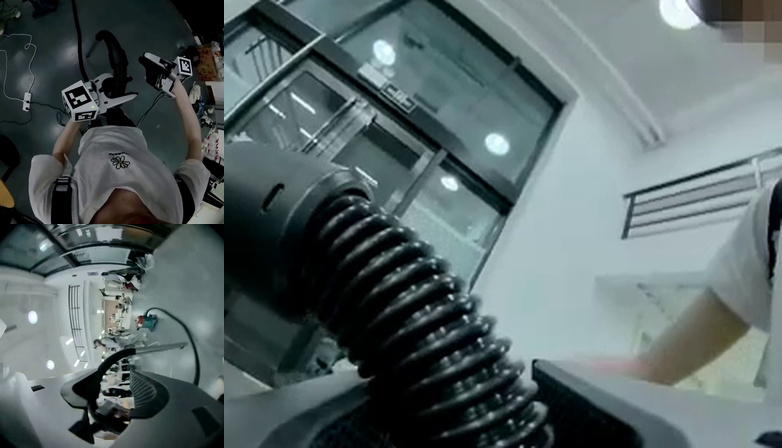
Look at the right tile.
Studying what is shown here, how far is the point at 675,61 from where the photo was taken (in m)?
3.088

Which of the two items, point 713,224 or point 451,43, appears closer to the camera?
point 713,224

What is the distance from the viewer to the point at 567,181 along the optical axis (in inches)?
124.27

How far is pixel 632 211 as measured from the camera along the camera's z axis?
3.498 metres

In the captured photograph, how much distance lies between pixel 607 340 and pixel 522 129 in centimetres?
286.4

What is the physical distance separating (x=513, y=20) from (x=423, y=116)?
2019 millimetres

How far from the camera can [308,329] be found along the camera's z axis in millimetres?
1709

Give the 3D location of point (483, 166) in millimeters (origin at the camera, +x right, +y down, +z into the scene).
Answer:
(-200, -598, 2783)

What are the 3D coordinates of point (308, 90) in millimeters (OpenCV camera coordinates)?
(-1756, -1262, 1985)

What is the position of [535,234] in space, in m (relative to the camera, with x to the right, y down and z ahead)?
(0.331, 0.109, 2.777)

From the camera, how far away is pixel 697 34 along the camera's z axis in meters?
2.695

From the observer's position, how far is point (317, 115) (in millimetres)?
2008

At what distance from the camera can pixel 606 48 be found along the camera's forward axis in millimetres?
3376

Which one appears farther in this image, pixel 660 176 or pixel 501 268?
pixel 660 176

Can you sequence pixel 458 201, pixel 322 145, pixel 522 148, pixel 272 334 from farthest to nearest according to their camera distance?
pixel 522 148 → pixel 458 201 → pixel 322 145 → pixel 272 334

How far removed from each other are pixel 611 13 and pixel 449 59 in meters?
2.215

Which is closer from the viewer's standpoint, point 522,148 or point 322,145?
point 322,145

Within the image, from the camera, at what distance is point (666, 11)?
103.01 inches

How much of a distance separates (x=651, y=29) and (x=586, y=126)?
1.577 metres

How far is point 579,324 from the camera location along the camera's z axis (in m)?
2.864

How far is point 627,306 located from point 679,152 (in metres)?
2.205

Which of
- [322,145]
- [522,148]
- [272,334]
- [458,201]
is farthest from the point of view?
[522,148]

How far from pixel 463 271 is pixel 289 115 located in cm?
218.2
